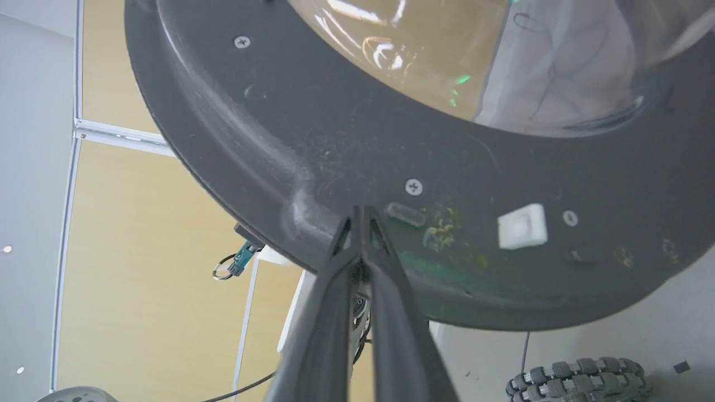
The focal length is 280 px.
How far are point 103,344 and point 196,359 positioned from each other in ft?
0.99

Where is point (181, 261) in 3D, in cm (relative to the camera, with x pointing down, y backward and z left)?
(19.1, -82.5, 54.1)

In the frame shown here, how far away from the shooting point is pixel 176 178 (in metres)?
0.81

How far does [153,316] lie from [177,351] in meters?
0.13

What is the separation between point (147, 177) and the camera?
0.80 meters

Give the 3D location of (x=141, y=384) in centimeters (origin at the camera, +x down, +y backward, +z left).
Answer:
(59.8, -83.9, 69.8)

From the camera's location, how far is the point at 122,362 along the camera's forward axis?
833 mm

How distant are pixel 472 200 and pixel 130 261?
3.380ft

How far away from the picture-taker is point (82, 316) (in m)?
0.81

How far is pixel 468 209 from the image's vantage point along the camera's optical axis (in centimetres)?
12.7

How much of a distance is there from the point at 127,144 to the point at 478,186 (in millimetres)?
995

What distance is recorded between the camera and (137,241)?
0.81m

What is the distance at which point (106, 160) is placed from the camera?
30.76 inches

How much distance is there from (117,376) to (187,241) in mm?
513

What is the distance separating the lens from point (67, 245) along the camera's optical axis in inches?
31.21

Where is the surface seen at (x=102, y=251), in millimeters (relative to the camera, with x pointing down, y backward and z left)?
(160, -804, 780)

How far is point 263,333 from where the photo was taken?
863 millimetres

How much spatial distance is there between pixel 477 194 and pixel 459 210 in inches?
0.52
